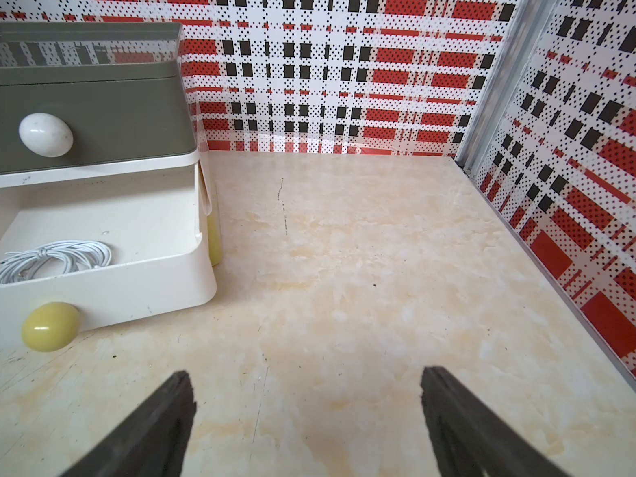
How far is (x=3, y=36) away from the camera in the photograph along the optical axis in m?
0.276

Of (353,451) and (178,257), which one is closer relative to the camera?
(178,257)

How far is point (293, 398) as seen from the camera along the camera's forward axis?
0.817ft

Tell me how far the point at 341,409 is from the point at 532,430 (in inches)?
6.53

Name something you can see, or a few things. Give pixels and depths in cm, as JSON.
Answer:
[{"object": "dark top tier", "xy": [115, 118], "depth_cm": 21.0}]

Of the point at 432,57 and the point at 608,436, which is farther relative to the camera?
the point at 432,57

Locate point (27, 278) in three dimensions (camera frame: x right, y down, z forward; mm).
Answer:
(-237, 30, 212)

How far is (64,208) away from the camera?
0.912 ft

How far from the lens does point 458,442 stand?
88mm

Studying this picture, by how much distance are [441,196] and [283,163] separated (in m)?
0.300

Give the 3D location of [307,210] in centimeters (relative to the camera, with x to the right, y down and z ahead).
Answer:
(-1.9, -4.3, 44.4)

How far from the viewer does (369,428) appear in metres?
0.238

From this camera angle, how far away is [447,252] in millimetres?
397

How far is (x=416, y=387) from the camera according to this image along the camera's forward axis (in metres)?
0.266

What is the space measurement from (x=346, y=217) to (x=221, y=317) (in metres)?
0.233

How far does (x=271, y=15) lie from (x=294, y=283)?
42.8 cm

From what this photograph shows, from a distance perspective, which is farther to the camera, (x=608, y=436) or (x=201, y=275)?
(x=608, y=436)

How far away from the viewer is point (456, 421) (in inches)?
3.44
